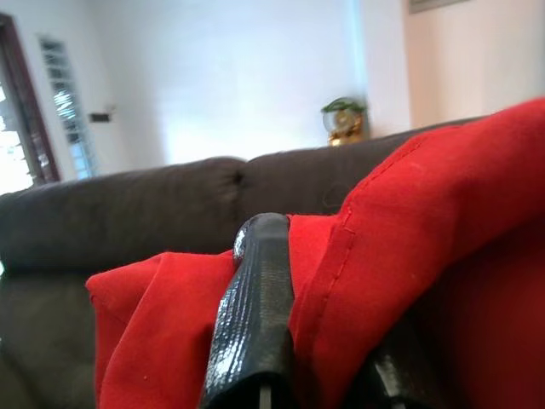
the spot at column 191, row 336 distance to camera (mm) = 75
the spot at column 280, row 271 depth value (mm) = 64
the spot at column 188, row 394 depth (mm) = 70
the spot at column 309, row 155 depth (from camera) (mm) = 681
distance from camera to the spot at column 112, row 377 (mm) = 72
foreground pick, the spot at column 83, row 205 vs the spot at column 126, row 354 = spot at column 126, row 354
